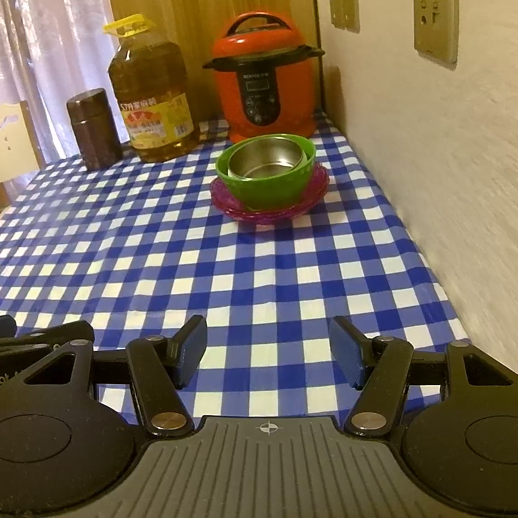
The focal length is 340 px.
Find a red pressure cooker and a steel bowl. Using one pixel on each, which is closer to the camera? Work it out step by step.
Red pressure cooker: at (265, 81), depth ≈ 60.8 cm
Steel bowl: at (265, 157), depth ≈ 53.5 cm
Comparison: 53.5 < 60.8
Answer: steel bowl
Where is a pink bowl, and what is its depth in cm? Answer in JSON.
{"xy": [315, 190], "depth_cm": 47.8}
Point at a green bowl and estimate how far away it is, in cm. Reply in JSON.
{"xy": [282, 190], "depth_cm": 45.6}
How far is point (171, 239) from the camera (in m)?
0.522
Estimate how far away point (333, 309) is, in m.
0.377
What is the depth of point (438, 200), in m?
0.371
